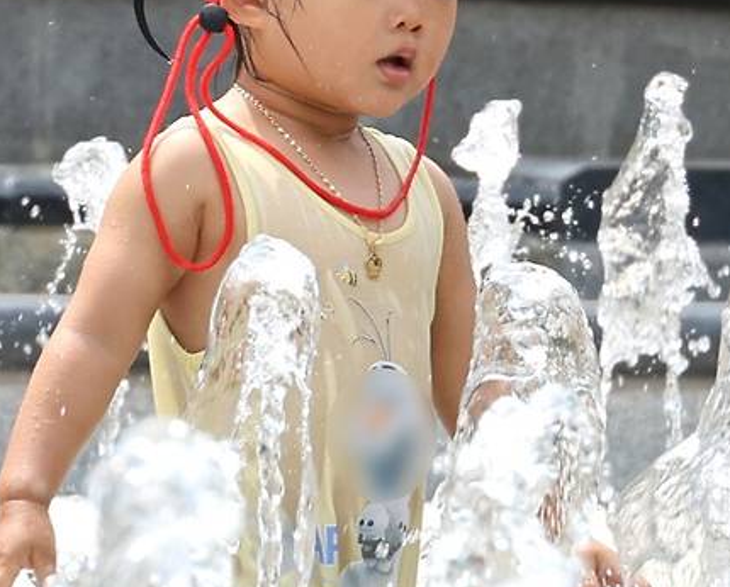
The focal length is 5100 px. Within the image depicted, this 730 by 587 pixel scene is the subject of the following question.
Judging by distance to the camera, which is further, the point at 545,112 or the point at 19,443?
the point at 545,112

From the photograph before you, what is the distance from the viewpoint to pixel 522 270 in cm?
623

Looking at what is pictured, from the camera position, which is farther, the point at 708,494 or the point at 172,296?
the point at 708,494

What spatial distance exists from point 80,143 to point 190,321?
6268 mm

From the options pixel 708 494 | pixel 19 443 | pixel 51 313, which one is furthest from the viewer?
pixel 51 313

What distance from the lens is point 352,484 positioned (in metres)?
5.39

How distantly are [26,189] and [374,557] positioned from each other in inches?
238

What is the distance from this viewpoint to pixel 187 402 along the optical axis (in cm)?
551

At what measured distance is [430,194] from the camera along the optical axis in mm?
5841

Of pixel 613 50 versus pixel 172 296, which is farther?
pixel 613 50

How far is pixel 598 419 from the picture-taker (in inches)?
263

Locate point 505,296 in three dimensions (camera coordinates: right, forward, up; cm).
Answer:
(17, 603, 0)

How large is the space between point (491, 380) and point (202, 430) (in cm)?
47

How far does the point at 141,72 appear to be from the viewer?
38.8ft

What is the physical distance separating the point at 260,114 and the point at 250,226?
10.1 inches

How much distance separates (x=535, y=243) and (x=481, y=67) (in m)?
0.88

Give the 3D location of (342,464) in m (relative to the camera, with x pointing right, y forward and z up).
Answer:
(-0.02, 5.37, -0.18)

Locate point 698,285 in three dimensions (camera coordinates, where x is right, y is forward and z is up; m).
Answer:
(0.70, 10.66, 0.02)

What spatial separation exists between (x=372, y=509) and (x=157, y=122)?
1.63ft

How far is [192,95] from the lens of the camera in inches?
220

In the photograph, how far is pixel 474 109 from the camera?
1183 centimetres

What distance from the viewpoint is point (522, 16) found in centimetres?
1179

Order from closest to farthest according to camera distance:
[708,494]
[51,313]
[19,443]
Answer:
1. [19,443]
2. [708,494]
3. [51,313]
